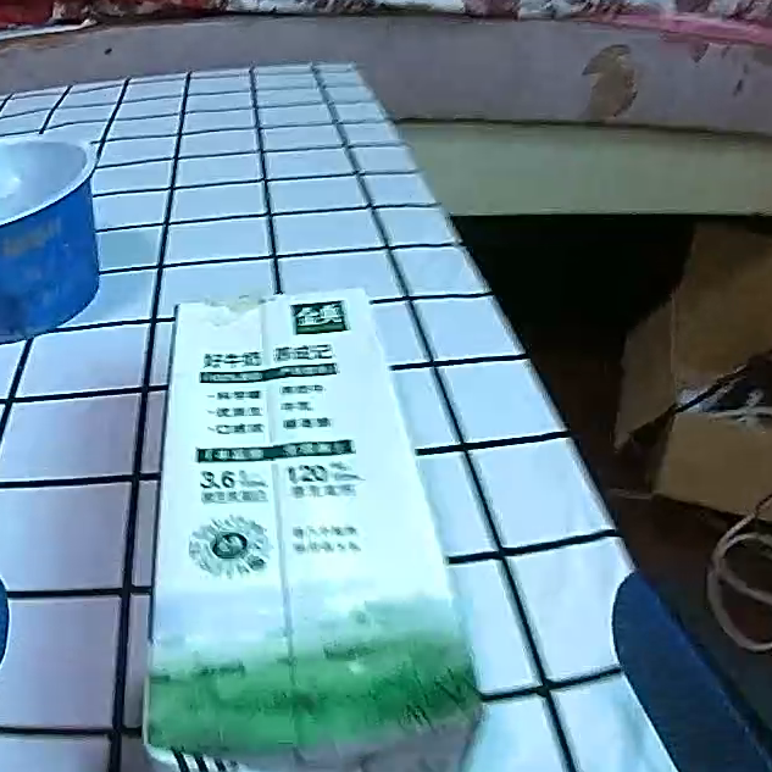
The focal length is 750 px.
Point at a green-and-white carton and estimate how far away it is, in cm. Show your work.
Position in the image: (299, 540)
Endpoints: (159, 527), (440, 544)
Size in pixels = √((440 − 159)² + (544 − 527)²) = 282 px
Physical size ≈ 5.3 cm
Distance = focal length × physical size ÷ size in pixels = 750 × 5.3 ÷ 282 = 14.1 cm
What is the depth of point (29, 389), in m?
0.23
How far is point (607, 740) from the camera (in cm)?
13.1
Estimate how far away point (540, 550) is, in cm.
17.4
